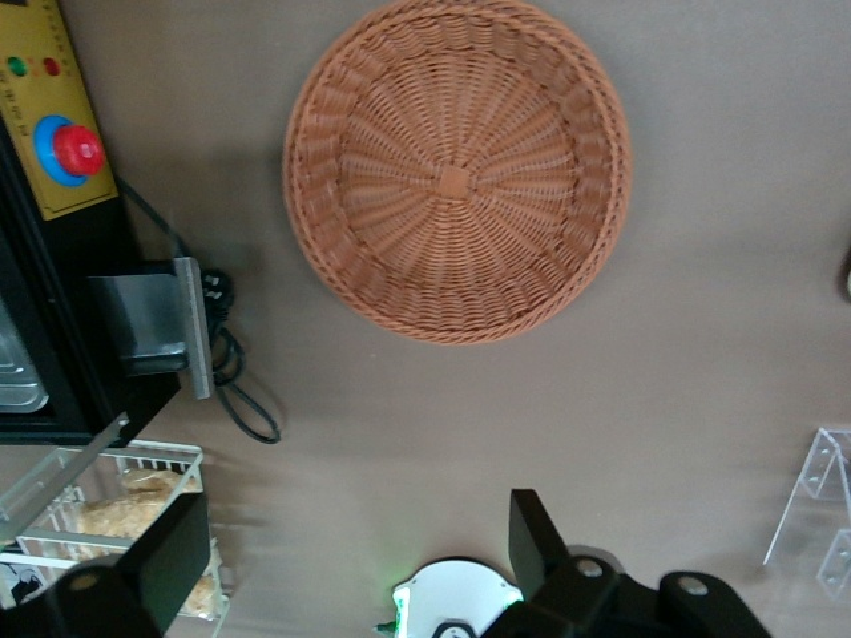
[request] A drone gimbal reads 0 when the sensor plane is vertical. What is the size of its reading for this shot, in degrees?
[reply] 64
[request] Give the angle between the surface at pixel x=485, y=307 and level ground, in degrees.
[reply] 52
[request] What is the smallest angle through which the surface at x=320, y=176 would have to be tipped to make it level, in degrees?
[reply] 52
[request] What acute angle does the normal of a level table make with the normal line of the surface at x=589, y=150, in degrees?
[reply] 57
